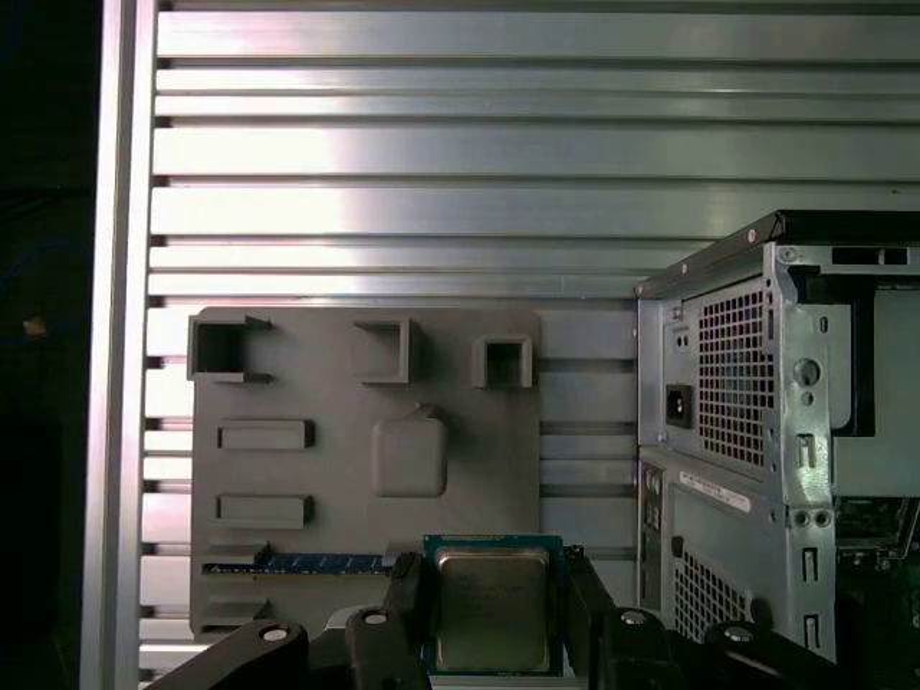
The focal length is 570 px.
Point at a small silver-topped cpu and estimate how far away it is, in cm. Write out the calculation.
Position in the image: (493, 610)
Edges: (439, 609), (548, 609)
Size in pixels = 548 − 439 = 109 px
Real size ≈ 2.8 cm
Depth = focal length × real size / size in pixels = 570 × 2.8 / 109 = 14.6 cm
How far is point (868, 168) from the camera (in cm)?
37.0
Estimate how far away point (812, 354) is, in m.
0.193
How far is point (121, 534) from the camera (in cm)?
36.3
